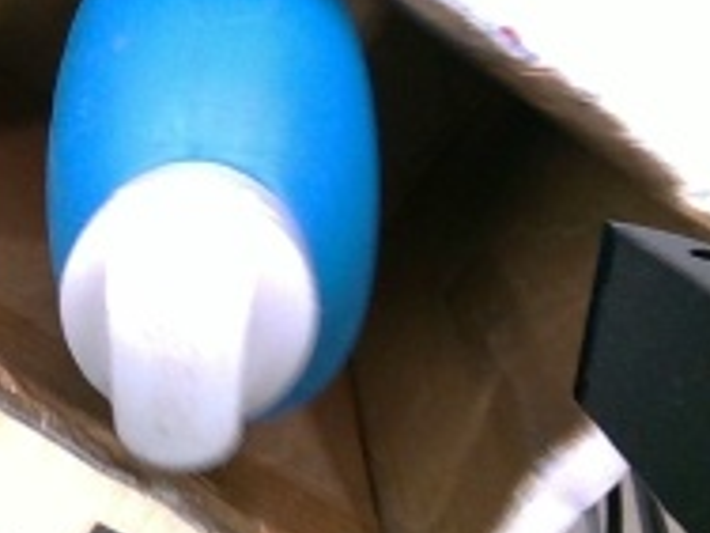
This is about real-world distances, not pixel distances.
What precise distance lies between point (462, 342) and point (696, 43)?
158mm

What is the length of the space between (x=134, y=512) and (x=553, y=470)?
0.27 meters

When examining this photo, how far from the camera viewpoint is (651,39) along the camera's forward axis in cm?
29.0

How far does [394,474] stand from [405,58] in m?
0.15

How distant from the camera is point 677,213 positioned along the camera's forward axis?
5.30 inches

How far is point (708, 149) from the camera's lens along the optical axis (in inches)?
12.04

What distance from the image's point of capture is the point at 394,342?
0.736 ft

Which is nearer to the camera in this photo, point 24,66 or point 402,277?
point 402,277

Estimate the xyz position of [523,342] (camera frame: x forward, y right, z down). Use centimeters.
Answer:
(17.0, 3.2, 1.5)

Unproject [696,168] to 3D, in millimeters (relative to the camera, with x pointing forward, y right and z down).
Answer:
(308, 114, -34)

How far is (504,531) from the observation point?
148 millimetres

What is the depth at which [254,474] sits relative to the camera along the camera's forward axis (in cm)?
16.6

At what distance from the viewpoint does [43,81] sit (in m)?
0.28

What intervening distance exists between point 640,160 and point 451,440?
6.8 centimetres

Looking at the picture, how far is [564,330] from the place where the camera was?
0.16 metres

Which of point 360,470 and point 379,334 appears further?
point 379,334

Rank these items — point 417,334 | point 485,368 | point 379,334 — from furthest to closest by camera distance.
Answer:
point 379,334 > point 417,334 > point 485,368
